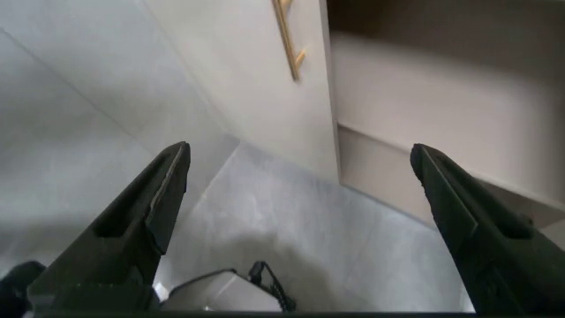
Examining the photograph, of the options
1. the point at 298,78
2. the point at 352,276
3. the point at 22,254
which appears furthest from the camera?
the point at 352,276

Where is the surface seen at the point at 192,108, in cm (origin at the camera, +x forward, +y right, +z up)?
(77.1, -24.3, 13.5)

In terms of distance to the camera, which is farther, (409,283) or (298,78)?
(409,283)

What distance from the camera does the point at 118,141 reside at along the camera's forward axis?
0.647m

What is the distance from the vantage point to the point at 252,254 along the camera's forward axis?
916mm

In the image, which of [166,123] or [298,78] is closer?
[298,78]

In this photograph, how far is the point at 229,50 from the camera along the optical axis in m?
0.477

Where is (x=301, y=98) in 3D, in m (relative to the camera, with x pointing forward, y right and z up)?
(0.463, 0.030, 0.096)

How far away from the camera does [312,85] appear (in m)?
0.416

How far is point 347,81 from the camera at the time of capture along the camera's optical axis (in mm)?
626

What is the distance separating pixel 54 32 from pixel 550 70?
87.8 cm

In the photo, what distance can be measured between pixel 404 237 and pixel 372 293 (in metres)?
0.180

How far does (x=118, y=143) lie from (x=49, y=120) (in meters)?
0.144

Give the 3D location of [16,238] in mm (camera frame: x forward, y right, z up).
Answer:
(570, -532, -160)

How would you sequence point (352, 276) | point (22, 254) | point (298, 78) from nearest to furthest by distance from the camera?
point (298, 78) < point (22, 254) < point (352, 276)

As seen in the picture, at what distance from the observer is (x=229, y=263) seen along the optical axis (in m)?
0.926

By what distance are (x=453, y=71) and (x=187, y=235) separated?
0.920 m

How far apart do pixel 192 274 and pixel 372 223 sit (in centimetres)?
60.9

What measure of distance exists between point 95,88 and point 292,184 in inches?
24.03

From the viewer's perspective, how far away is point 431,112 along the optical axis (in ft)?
1.831

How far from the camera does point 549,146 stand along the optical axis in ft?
1.557

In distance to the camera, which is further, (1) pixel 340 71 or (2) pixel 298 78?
(1) pixel 340 71

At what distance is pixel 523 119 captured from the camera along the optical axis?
507 mm
